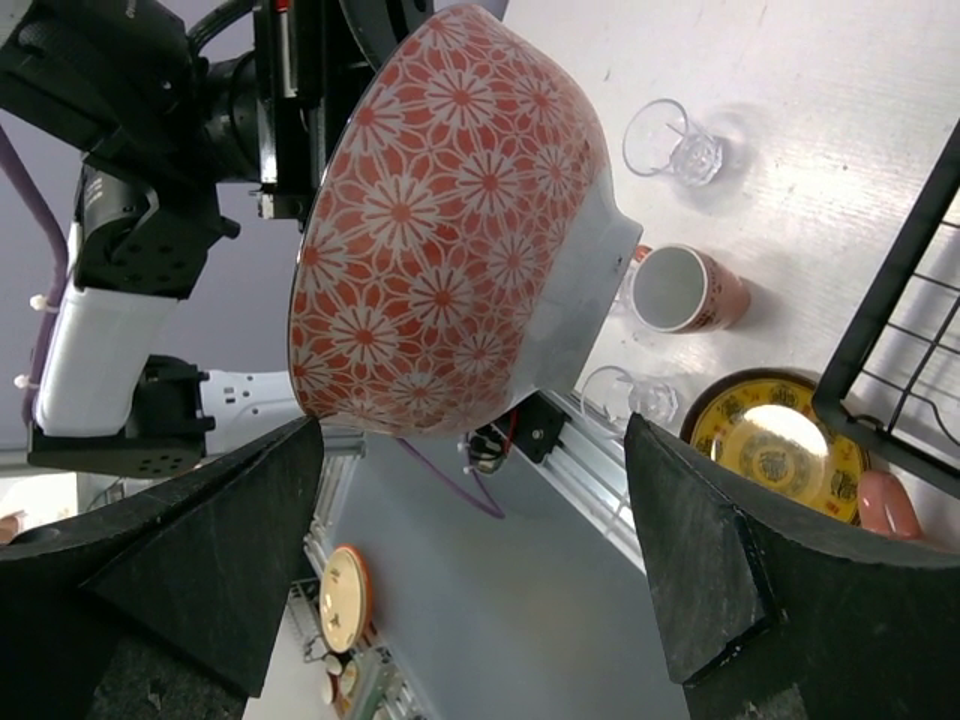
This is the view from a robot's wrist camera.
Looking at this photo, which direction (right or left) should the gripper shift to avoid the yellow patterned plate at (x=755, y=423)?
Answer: left
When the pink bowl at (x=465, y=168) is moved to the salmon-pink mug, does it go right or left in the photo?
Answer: right
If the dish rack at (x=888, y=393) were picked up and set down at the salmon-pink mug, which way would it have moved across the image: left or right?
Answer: left
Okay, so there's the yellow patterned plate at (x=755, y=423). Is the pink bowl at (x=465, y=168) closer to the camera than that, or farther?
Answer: closer
